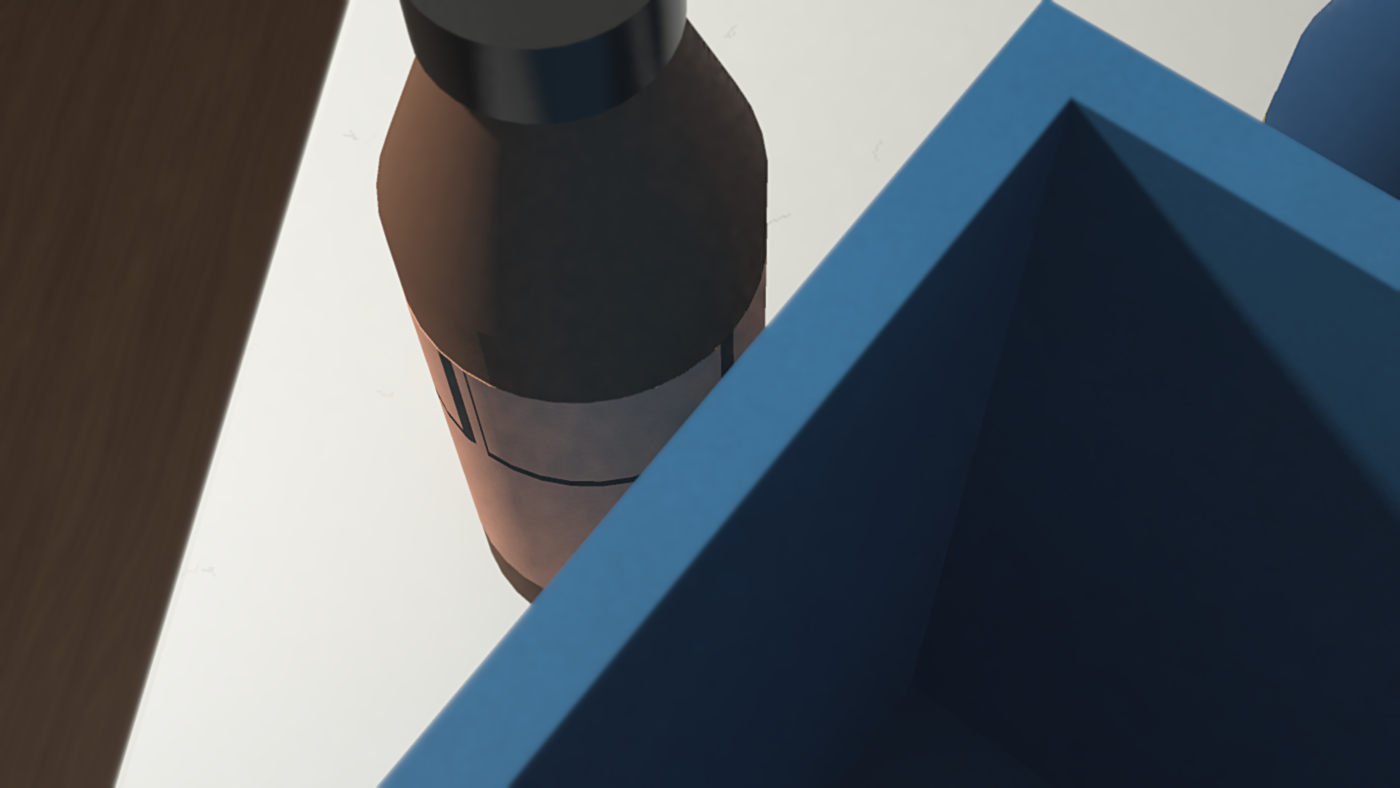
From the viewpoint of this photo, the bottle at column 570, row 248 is twenty-one centimetres away.
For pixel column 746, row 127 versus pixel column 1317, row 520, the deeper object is pixel column 746, row 127.
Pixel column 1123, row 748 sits twenty-seven centimetres from the camera.
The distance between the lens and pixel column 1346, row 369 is sixteen centimetres.
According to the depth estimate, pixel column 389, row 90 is thirty-six centimetres from the camera.
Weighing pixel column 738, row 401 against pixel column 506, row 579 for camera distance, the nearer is pixel column 738, row 401.
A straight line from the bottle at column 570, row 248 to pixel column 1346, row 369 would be nine centimetres long.
